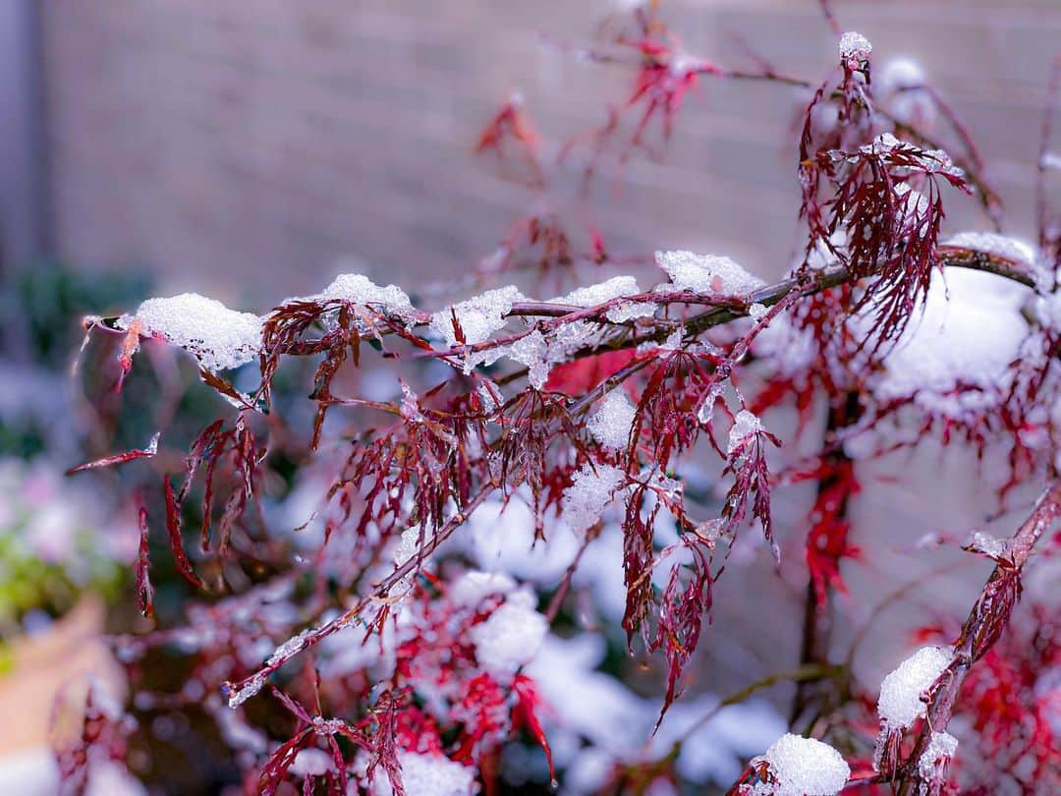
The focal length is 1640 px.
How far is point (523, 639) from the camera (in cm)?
70.1
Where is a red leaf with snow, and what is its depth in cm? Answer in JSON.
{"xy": [530, 714], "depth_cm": 66.7}
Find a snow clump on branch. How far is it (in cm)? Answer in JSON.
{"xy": [200, 329], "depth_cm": 57.0}
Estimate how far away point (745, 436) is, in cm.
55.7
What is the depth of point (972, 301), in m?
0.751
